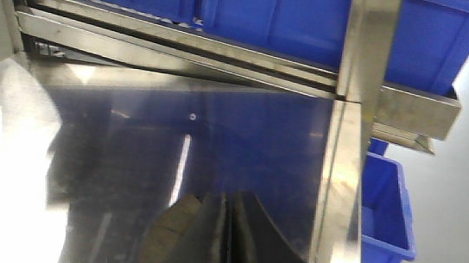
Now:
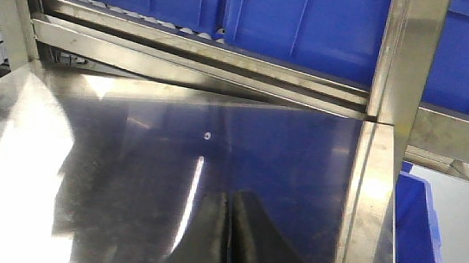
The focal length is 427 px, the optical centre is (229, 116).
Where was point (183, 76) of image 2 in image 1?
[165, 63]
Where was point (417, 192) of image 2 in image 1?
[391, 173]
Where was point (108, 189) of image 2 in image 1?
[98, 164]
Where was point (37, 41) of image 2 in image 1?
[22, 33]
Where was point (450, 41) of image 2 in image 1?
[409, 25]
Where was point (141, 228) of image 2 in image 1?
[131, 197]
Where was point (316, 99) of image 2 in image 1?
[290, 82]
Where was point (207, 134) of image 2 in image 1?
[193, 115]
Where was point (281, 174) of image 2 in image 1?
[258, 147]
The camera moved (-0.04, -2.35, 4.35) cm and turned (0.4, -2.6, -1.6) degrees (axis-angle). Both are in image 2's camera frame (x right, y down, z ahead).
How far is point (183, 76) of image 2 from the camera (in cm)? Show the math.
Same point in image 1: (165, 63)
Lens distortion: small
With the camera's turn undone = (165, 63) rotated by (-0.4, 2.6, 1.6) degrees = (186, 65)
Disparity in y = 65 - 76 = -11 px
Pixels from centre = 65 - 116 = -51 px
Depth = (focal length * move down - pixels from centre * move ahead) / disparity = (427 * (-2.35) - (-51) * 4.35) / (-11) = (-1003.45 - (-221.85)) / (-11) = -781.6 / (-11) = 71.1 cm
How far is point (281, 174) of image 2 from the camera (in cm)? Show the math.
Same point in image 1: (258, 147)
Lens distortion: small
With the camera's turn undone = (258, 147) rotated by (-0.4, 2.6, 1.6) degrees = (277, 151)
Disparity in y = 151 - 174 = -23 px
Pixels from centre = 151 - 116 = 35 px
Depth = (focal length * move down - pixels from centre * move ahead) / disparity = (427 * (-2.35) - 35 * 4.35) / (-23) = (-1003.45 - 152.25) / (-23) = -1155.7 / (-23) = 50.2 cm
